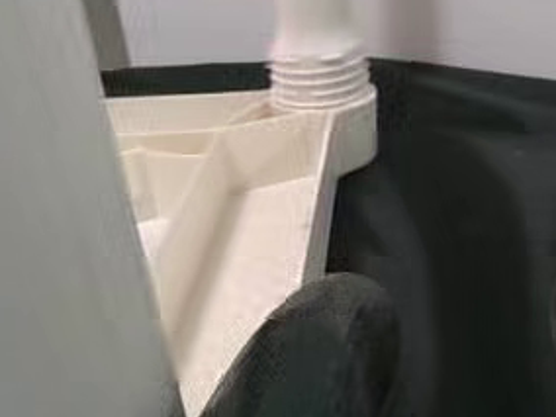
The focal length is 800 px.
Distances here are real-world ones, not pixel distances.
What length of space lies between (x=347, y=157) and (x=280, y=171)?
4.0cm

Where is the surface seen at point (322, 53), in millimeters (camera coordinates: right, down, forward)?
(25, -86, 443)

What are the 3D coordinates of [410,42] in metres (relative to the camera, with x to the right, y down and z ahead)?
(0.096, -0.121, 0.570)

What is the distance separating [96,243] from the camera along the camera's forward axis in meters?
0.075

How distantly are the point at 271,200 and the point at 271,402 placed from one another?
0.369 m

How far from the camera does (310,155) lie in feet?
1.459

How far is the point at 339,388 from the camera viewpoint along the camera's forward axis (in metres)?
0.069

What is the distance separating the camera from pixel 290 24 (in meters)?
0.446

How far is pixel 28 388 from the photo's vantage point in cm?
6.9

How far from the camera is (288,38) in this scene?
1.476ft

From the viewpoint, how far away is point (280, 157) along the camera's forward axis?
448 mm

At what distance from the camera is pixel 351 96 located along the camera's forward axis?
1.478ft

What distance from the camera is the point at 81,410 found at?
0.073 m

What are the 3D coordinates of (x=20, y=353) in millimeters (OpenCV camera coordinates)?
(-21, 12, 69)
